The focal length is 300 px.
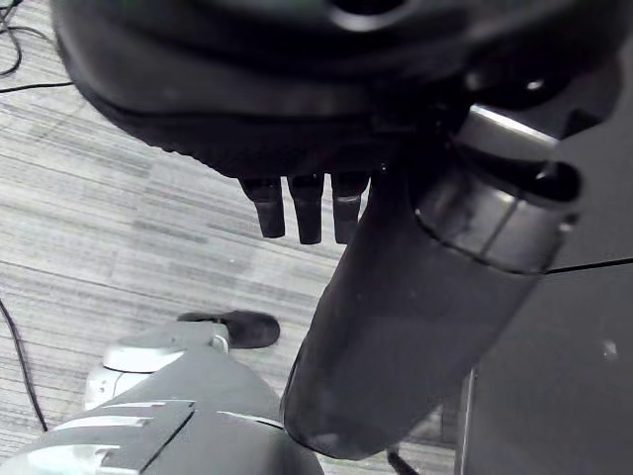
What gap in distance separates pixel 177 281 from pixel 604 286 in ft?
2.004

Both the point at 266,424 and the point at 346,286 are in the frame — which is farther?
the point at 266,424

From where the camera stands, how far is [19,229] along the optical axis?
0.509 metres

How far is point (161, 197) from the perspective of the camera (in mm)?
575

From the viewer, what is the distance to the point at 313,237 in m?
0.160

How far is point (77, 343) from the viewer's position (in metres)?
0.509

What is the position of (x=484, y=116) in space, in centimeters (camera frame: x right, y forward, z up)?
(2.5, 4.7, 2.1)

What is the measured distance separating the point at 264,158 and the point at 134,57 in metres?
0.028

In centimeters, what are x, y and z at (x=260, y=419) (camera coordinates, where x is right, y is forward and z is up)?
(-3.4, 15.0, -8.4)

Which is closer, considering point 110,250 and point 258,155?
point 258,155

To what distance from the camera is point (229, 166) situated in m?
0.073

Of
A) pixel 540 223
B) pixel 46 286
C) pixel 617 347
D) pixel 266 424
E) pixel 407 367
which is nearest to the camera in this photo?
pixel 540 223

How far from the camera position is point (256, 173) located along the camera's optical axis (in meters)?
0.075

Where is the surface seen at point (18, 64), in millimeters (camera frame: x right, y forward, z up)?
(-585, 542, 352)

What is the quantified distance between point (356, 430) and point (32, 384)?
663 mm

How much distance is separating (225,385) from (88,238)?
0.510 metres

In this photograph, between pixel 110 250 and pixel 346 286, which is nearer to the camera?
pixel 346 286

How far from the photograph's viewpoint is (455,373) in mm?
64

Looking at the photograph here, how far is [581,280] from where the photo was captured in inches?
11.56

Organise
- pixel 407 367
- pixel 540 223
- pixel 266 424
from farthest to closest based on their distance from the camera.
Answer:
pixel 266 424 > pixel 407 367 > pixel 540 223

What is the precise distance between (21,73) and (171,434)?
2.553 ft

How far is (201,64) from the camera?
4.5 cm

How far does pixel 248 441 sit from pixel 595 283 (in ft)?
1.076
